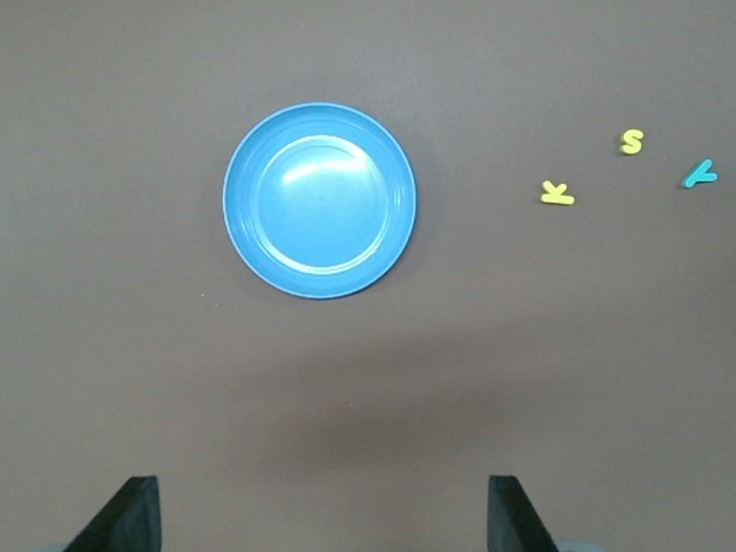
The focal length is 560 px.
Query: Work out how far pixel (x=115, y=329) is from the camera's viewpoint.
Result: Approximately 611 mm.
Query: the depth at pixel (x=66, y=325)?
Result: Approximately 611 mm.
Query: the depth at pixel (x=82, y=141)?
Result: Approximately 587 mm.
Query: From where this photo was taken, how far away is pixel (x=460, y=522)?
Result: Approximately 628 mm.
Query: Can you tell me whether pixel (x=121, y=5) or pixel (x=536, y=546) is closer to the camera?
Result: Pixel (x=536, y=546).
